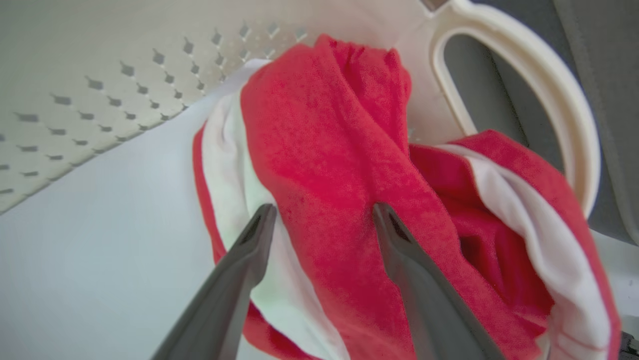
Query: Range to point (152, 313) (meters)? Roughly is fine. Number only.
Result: 0.14
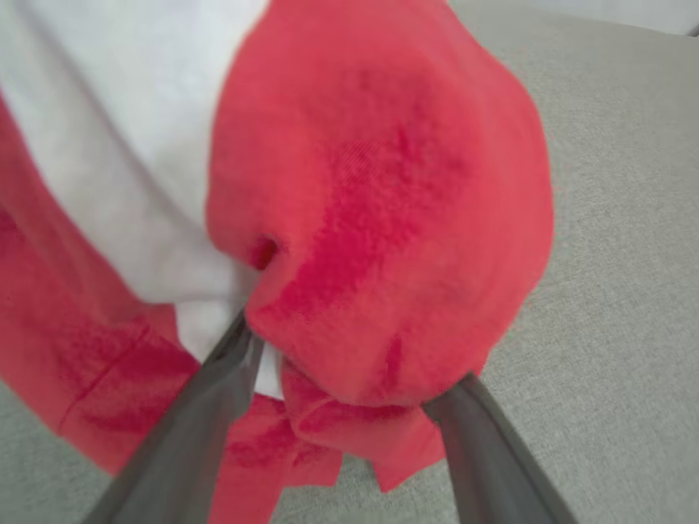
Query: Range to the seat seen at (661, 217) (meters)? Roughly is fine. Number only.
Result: 0.21
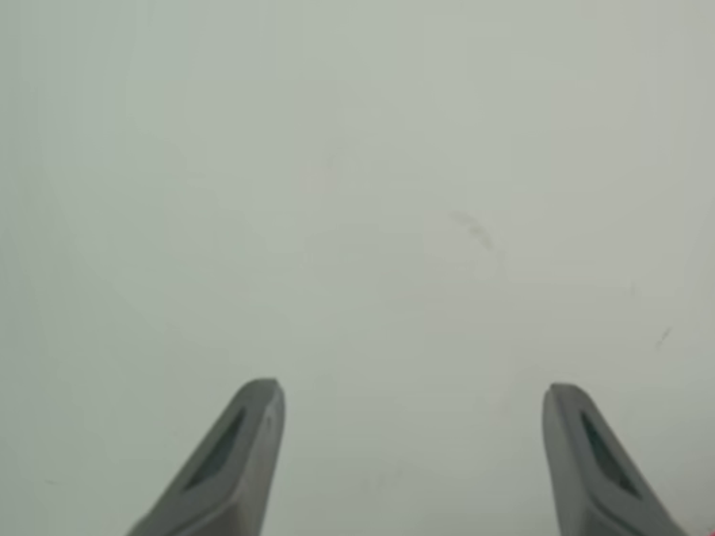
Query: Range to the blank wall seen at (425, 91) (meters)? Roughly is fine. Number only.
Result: 0.47
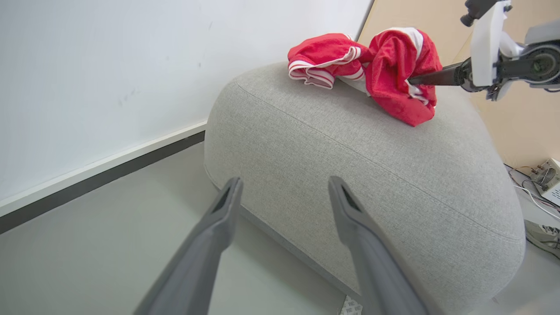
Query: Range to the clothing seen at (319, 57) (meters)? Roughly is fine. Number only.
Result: 0.33
